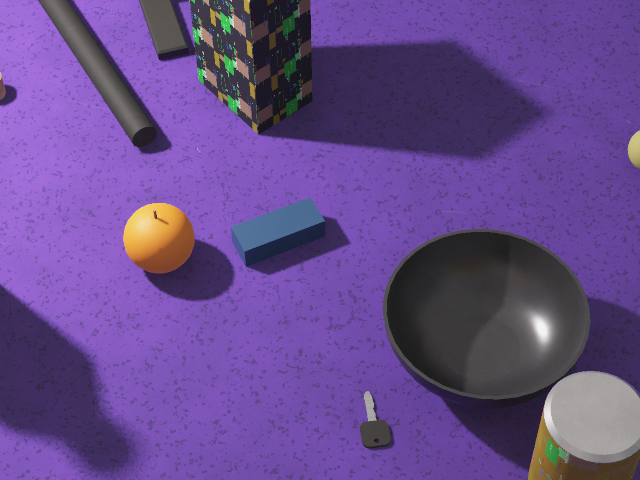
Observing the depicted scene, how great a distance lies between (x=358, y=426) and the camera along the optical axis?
1.082 meters

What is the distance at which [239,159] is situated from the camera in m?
1.253

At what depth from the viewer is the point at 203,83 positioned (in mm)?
1307

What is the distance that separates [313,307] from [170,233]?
0.134 meters

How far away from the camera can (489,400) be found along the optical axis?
103.2 cm

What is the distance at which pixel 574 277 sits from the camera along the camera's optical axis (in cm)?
109.8

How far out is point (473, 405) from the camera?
41.17 inches

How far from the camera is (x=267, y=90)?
1.236 metres

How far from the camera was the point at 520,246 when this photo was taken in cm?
112.8

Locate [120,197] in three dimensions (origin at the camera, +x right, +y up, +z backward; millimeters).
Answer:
(-178, 38, -1227)

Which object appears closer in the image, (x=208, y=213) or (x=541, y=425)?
(x=541, y=425)

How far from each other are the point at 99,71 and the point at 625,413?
600 millimetres

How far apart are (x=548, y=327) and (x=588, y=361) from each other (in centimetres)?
4.2

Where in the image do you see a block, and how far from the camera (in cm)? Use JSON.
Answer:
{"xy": [278, 231], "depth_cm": 117.4}

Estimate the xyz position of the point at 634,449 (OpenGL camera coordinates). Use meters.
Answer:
(0.216, -0.144, -0.947)

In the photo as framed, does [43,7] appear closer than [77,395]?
No

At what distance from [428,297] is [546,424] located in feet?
0.677

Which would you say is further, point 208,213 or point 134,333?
point 208,213

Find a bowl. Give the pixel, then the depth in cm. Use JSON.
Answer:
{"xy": [485, 317], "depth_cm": 114.0}
